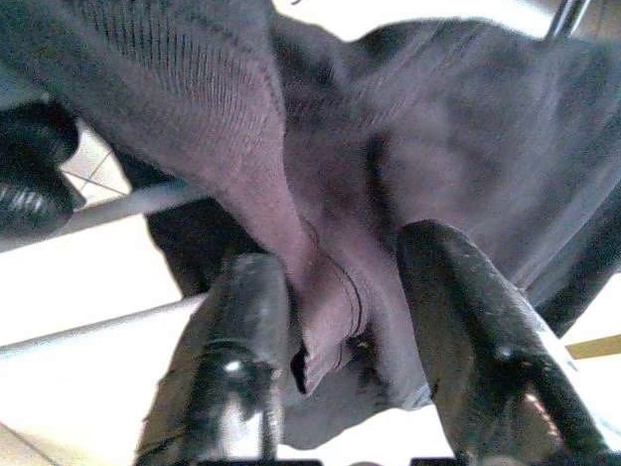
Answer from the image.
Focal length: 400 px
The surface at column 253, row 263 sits 0.081 meters from the camera.
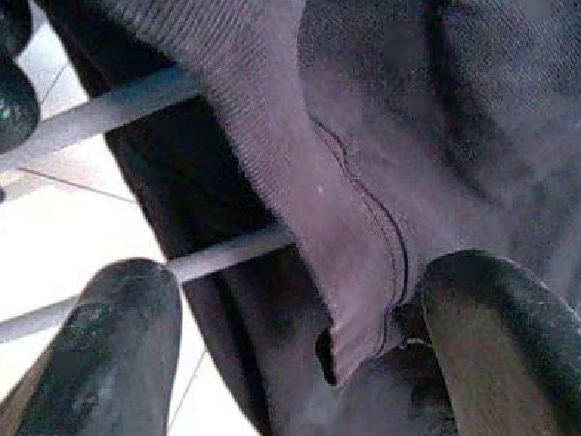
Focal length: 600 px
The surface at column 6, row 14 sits 0.111 meters from the camera.
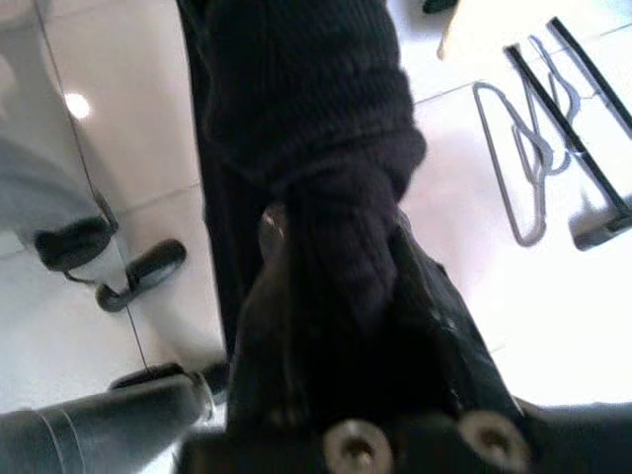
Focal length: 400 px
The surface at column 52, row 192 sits 0.401 meters from the camera.
